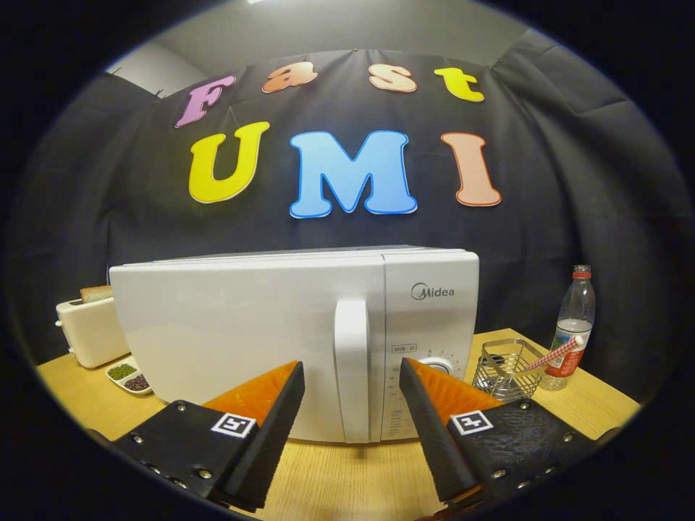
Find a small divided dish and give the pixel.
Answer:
(129, 376)

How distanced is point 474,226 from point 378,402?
592 mm

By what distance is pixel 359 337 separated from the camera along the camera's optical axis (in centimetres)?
13.1

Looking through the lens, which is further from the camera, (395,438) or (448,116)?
(448,116)

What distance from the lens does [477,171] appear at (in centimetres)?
58.9

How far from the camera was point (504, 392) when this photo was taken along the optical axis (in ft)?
0.640

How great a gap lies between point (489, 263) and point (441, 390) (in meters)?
0.602

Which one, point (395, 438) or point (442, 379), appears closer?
point (442, 379)

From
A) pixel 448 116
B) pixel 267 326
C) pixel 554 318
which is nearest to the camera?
pixel 267 326

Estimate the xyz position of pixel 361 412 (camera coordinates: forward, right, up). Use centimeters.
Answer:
(14.6, 1.0, -13.3)

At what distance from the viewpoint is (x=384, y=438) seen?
0.169m

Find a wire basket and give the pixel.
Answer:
[505, 369]

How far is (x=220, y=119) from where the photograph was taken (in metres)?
0.647

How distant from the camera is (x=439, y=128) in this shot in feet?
1.966

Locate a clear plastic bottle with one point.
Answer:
(573, 325)

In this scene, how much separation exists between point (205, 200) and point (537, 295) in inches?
43.16

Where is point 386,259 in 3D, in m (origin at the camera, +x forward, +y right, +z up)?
(0.153, 0.025, 0.001)

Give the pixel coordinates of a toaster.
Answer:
(90,329)

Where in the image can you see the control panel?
(431, 347)

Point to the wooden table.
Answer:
[347, 477]

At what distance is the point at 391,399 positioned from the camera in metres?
0.162

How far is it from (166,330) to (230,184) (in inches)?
24.36

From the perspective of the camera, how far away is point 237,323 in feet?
0.520
